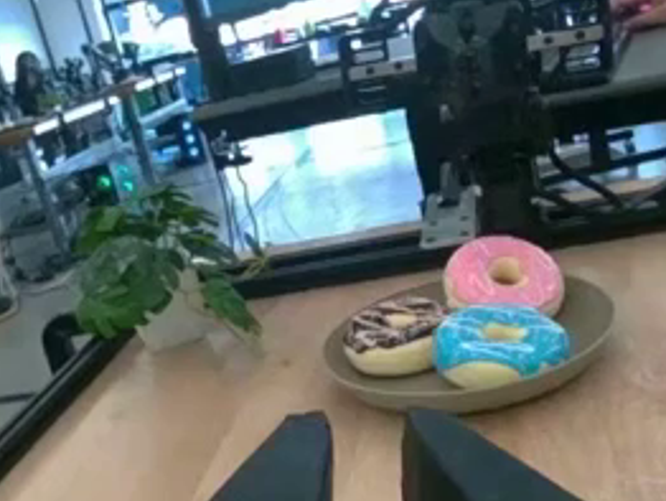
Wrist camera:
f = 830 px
Should the pink-iced donut seen at <504, 273> be slid right or left to be centred horizontally, assuming the camera doesn't move?

left

In camera-relative terms, what left/right, up/down and forward/back movement carries the blue-iced donut seen at <496, 342> to the position of the pink-iced donut seen at <504, 273>? In centimetres, please.

right: 2.4 centimeters; up: 4.3 centimeters; forward: 7.2 centimeters

left or right: which way must the grey plate seen at <593, 314> shift to be centred horizontally in the frame?

left

